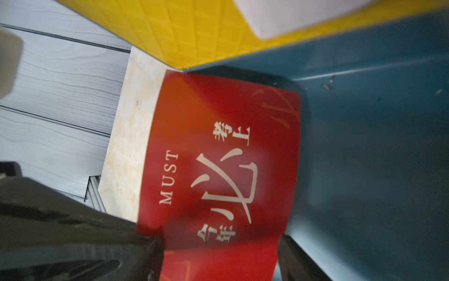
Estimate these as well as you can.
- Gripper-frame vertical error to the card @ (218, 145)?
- It's 5.1cm up in the gripper's frame.
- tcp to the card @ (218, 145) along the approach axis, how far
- 1.2cm more.
